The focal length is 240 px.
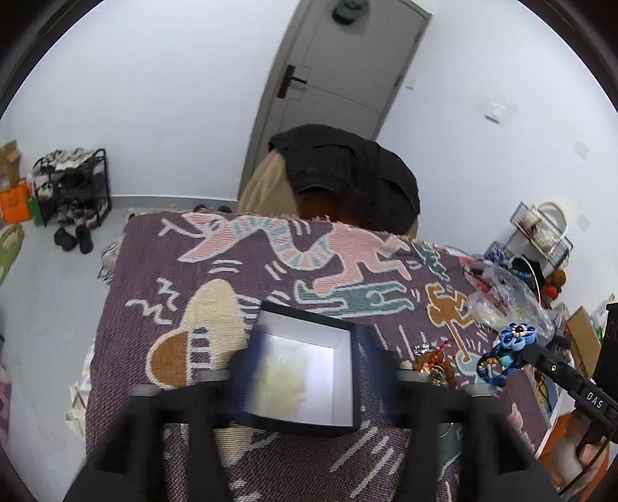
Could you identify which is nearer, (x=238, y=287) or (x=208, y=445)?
(x=208, y=445)

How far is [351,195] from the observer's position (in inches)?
24.96

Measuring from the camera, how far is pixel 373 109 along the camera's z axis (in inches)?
54.08

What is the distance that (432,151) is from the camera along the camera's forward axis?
110.1 centimetres

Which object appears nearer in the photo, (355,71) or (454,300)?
(454,300)

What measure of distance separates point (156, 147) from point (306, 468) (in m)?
1.69

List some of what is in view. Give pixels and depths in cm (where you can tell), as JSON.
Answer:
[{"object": "shoe rack", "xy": [70, 185]}, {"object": "black garment", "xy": [348, 174], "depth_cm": 58.7}, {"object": "black jewelry box", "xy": [305, 371], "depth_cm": 24.6}]

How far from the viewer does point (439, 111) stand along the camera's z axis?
1.00 m

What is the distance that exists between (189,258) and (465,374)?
0.47 meters

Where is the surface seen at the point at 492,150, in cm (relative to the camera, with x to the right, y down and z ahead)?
(84.2, -55.0, 75.9)

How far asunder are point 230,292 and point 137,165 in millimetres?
1543

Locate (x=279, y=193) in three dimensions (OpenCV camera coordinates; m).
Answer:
(-0.075, -0.179, 0.544)

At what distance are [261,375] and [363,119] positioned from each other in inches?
67.98

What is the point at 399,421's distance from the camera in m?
0.06

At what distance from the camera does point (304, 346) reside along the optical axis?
0.27 meters

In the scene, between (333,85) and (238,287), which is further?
(333,85)

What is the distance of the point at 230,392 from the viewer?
0.06m

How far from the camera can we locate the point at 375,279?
1.348ft
